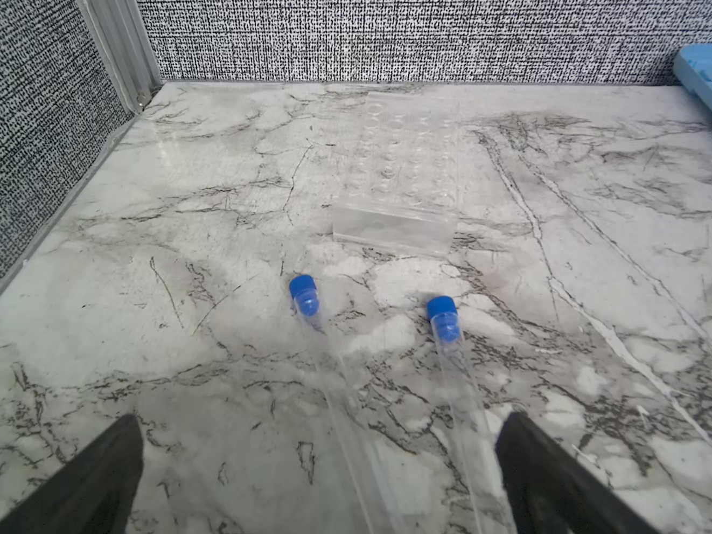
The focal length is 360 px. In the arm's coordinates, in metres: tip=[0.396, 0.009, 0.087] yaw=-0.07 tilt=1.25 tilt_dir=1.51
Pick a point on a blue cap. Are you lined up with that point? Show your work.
Blue cap: at (439, 304)
Where the gripper would land if lowered vertically: (322, 506)
Error right in the image ~ 0.066 m
Error up in the image ~ 0.082 m
Image right, in the arm's axes = (cos(yaw), sin(yaw)) = (cos(-0.07), sin(-0.07)) = (0.998, -0.070)
Image up, in the arm's axes = (-sin(yaw), cos(yaw)) = (0.070, 0.998)
Move = error right * image right + error up * image up = 0.066 * (0.998, -0.070) + 0.082 * (0.070, 0.998) = (0.072, 0.077) m
Goal = tip + move = (0.396, 0.009) + (0.072, 0.077) = (0.468, 0.086) m
Length of the move = sqrt(0.072**2 + 0.077**2) = 0.105 m
Lined up (within 0.02 m)? 0.105 >= 0.02, so no
